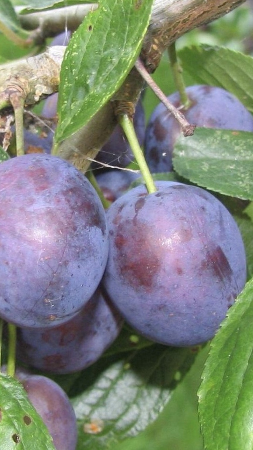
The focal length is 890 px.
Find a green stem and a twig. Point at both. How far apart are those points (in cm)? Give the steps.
Green stem: at (136, 150), depth ≈ 24.1 cm
Twig: at (165, 100), depth ≈ 23.1 cm
Offset across the image ≈ 1.4 cm
Depth offset = 24.1 - 23.1 = 1.0 cm
Straight-line distance = sqrt(offset across the image^2 + depth offset^2) = sqrt(1.4^2 + 1.0^2) = 1.7 cm
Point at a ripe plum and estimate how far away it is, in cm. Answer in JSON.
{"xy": [173, 262], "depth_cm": 22.9}
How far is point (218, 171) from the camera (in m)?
0.264
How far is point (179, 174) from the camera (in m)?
0.265
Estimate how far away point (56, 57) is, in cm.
25.0
